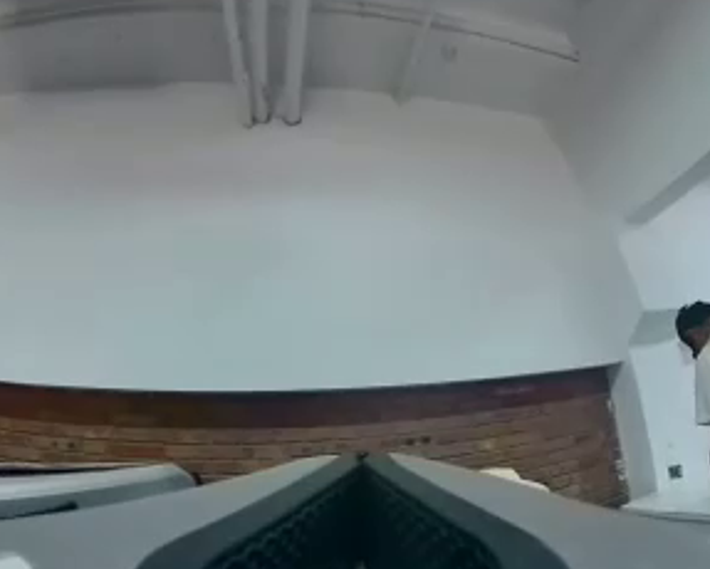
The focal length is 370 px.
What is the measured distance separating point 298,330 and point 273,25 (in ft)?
4.829

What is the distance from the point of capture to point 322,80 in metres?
1.984

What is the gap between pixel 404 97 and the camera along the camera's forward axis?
2.031 metres

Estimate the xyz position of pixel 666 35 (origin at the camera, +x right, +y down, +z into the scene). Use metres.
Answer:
(1.502, -1.205, 1.259)

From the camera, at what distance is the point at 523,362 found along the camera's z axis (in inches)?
62.63

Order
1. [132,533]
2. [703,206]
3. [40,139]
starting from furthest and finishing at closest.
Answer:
[703,206] → [40,139] → [132,533]

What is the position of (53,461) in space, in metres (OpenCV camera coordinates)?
(-1.256, 0.737, 1.240)

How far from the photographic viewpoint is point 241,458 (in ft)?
4.567

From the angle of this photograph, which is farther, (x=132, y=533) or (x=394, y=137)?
(x=394, y=137)

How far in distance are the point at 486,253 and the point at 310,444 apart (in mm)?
1194

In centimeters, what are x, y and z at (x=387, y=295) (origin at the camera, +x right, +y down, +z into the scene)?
(13.9, 4.9, 160.6)

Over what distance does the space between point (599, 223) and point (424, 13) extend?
1474 mm

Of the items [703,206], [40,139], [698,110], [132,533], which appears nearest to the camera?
[132,533]

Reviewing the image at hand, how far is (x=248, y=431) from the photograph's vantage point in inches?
56.52

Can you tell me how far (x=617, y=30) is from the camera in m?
1.534

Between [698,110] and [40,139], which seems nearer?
[698,110]

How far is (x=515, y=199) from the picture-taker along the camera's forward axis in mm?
1932

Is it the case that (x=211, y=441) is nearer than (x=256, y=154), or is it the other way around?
(x=211, y=441)

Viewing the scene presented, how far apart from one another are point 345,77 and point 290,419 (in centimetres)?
182.2

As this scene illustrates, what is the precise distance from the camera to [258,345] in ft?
4.751

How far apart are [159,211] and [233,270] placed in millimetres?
470

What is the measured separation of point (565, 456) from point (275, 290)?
158.0cm

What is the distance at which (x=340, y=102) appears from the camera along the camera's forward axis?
78.65 inches
